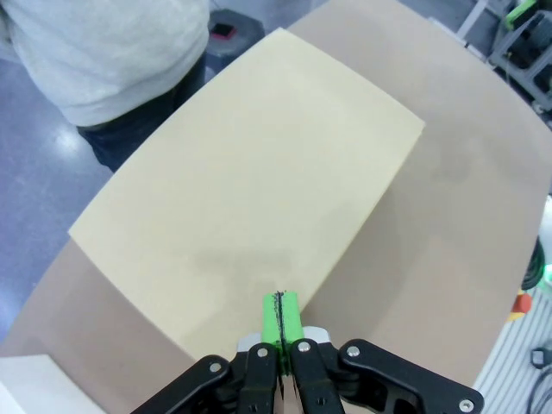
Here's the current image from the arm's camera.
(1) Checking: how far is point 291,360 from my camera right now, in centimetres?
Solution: Roughly 9.6cm.
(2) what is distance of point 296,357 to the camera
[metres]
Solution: Roughly 0.096m.
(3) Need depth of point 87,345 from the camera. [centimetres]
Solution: Roughly 33.6cm.
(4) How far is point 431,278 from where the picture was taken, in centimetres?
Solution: Roughly 39.8cm.
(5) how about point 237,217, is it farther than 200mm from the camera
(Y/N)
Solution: Y.
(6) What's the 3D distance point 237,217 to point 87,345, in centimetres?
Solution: Roughly 28.2cm.
